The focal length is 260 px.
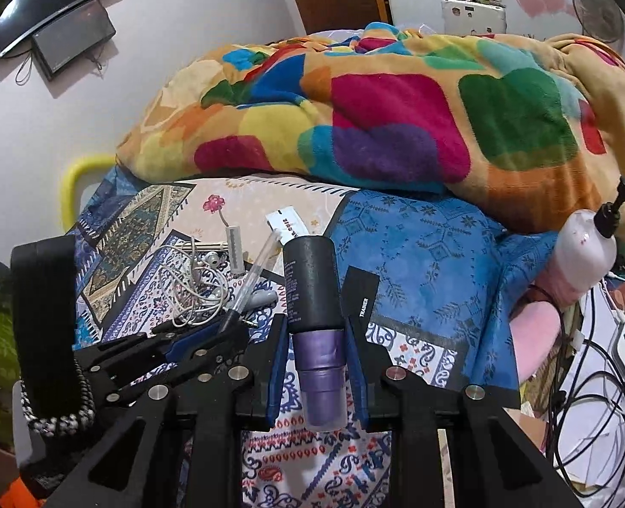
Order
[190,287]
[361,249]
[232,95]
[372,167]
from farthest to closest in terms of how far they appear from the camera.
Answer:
1. [232,95]
2. [372,167]
3. [190,287]
4. [361,249]

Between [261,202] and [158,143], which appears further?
[158,143]

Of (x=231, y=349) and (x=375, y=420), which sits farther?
(x=231, y=349)

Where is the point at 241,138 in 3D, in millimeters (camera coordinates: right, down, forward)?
(-99, -161, 335)

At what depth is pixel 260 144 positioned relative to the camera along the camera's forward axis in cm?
32.9

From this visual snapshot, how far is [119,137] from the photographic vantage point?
3.156 ft

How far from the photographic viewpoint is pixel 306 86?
317 millimetres

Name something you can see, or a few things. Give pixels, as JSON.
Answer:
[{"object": "yellow rail", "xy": [70, 181]}, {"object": "pink pump bottle", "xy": [581, 258]}]

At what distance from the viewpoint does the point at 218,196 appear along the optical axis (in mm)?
303

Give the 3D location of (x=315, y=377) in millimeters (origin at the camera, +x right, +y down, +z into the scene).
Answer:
(1, 52, 103)

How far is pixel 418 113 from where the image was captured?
9.11 inches

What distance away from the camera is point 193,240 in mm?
269

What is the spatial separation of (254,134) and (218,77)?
317 mm

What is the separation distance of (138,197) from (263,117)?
27.7cm

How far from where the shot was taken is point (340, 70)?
0.281 metres

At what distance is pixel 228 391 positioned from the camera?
2.70 inches

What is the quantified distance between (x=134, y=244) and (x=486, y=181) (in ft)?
1.449

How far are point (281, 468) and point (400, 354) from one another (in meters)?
0.111
